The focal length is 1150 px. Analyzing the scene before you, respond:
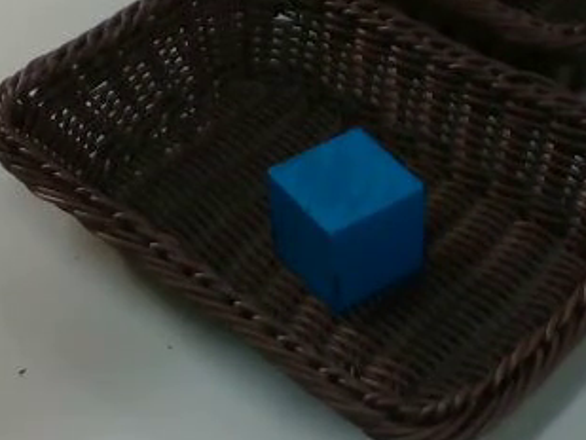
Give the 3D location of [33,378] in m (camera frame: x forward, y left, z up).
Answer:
(0.506, 0.113, -0.069)

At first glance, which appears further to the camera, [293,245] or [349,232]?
[293,245]

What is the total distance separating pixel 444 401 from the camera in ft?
1.33

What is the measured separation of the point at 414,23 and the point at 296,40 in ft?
0.24

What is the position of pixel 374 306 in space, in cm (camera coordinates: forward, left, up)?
(50.6, -3.6, -3.8)

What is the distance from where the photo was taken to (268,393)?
0.49m

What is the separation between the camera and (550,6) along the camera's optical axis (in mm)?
650

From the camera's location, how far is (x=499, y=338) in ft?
1.60

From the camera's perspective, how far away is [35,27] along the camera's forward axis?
27.44 inches

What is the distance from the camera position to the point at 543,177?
1.736 feet

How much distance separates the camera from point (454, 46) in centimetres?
55.5

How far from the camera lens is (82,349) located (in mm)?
515

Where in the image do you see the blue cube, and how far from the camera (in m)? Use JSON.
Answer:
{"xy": [347, 219], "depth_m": 0.473}

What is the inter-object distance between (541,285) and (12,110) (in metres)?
0.26

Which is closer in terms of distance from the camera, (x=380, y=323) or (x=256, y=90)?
(x=380, y=323)

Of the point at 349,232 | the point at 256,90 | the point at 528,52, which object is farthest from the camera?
the point at 256,90

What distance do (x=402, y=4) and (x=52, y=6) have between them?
0.23m

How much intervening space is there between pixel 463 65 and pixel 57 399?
0.24 metres
